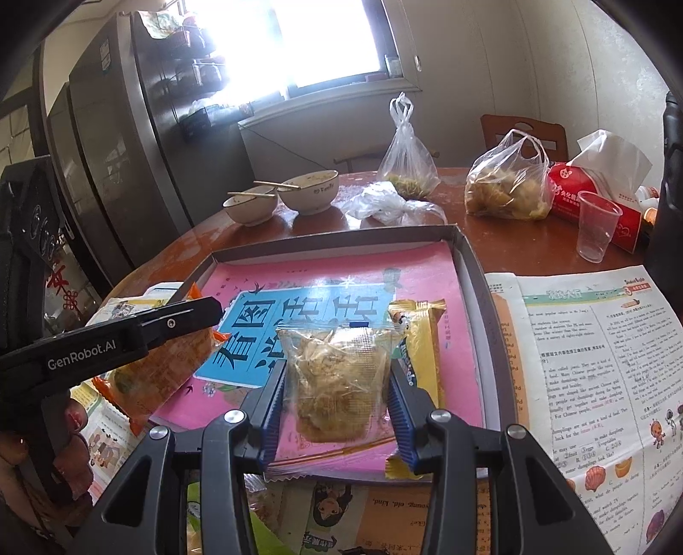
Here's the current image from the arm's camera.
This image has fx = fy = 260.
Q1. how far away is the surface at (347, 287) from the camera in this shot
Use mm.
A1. 245 millimetres

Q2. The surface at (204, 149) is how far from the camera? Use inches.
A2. 34.0 inches

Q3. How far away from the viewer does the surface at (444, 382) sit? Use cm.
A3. 15.0 centimetres

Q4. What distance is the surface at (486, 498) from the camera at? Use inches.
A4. 3.7 inches

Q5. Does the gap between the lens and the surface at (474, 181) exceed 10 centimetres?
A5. yes

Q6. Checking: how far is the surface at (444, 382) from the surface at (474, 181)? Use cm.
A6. 30.2 centimetres

